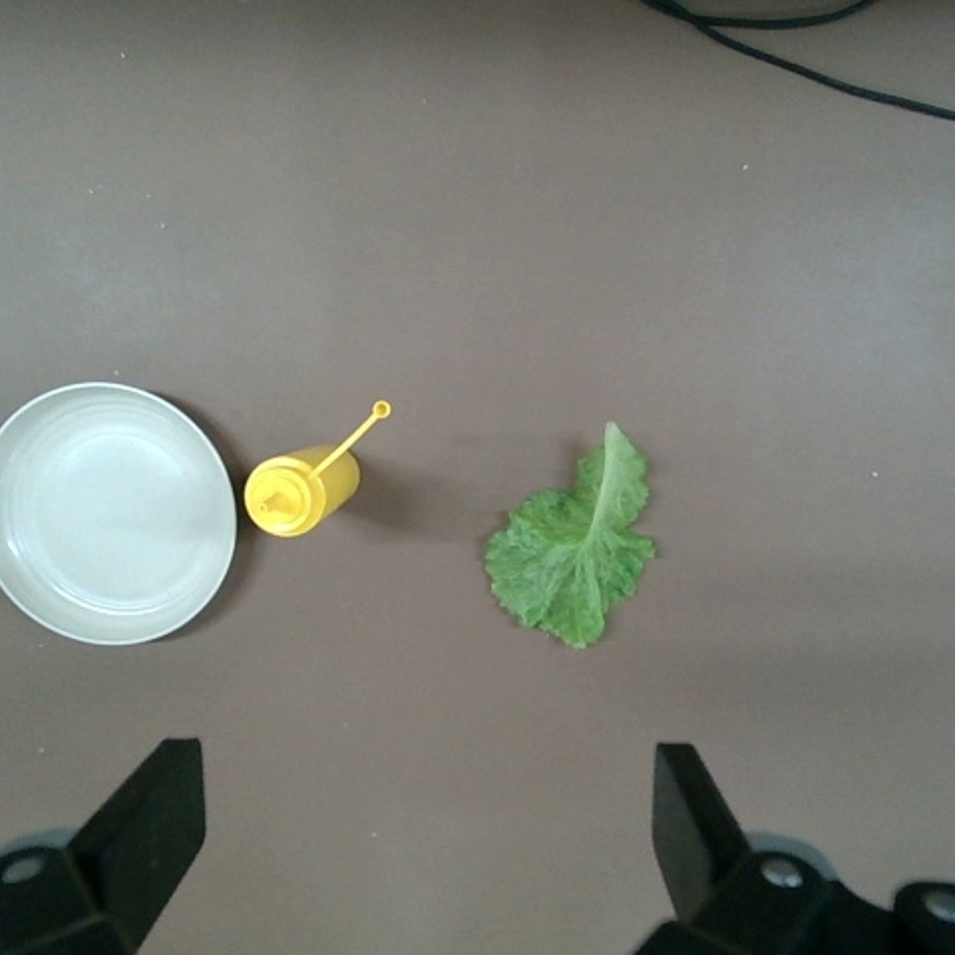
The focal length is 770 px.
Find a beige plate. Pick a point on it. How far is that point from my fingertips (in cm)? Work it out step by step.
Where the fingertips would meet: at (435, 761), depth ≈ 16.4 cm
Beige plate: at (104, 510), depth ≈ 58.8 cm
Ahead = object depth - fingertip depth = 58.8 - 16.4 = 42.4 cm
Right of the fingertips ≈ -28.2 cm
Down from the fingertips ≈ -3.7 cm
Distance = sqrt(ahead^2 + right^2 + down^2) = sqrt(42.4^2 + (-28.2)^2 + (-3.7)^2) = 51.1 cm
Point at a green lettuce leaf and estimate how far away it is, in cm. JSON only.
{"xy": [573, 548], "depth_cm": 57.3}
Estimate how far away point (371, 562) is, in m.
0.60
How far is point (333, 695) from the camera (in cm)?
61.0
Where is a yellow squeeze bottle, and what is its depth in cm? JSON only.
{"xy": [303, 490], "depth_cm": 43.6}
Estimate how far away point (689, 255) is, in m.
0.57
